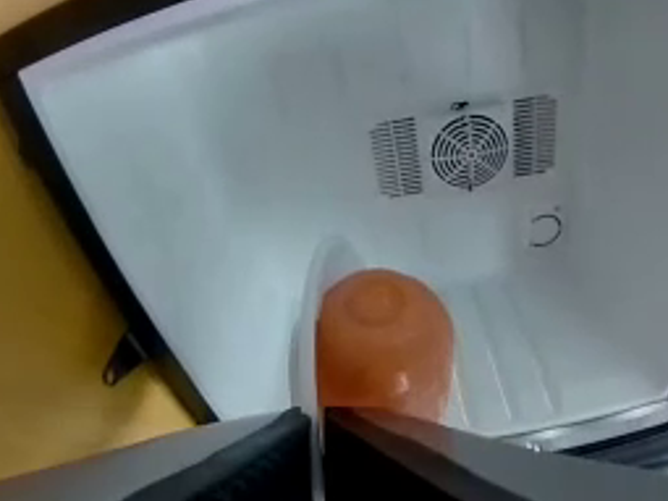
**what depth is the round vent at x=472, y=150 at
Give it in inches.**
15.4

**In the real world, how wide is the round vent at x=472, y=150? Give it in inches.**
3.2

